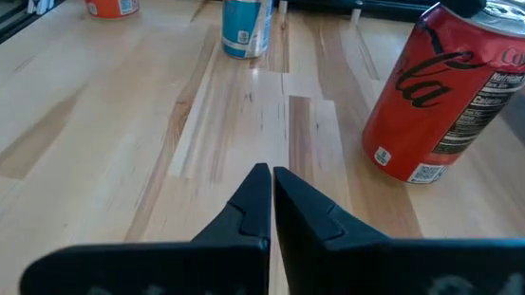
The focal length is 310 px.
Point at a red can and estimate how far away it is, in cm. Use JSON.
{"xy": [469, 61], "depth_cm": 15.4}
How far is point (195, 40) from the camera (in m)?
0.370
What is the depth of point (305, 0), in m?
0.432
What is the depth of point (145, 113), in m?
0.267
